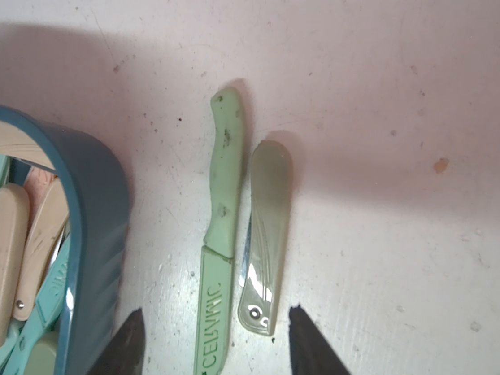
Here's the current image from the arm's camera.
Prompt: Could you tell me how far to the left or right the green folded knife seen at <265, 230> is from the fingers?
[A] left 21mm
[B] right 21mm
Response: [B] right 21mm

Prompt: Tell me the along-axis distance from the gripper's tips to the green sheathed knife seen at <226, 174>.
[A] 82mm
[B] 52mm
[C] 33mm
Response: [A] 82mm

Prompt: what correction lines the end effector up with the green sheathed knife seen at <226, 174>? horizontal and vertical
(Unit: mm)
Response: right 0mm, up 4mm

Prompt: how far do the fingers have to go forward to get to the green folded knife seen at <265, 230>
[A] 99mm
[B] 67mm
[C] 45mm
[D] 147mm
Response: [B] 67mm

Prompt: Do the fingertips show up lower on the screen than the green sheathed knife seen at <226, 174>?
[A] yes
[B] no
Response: [A] yes

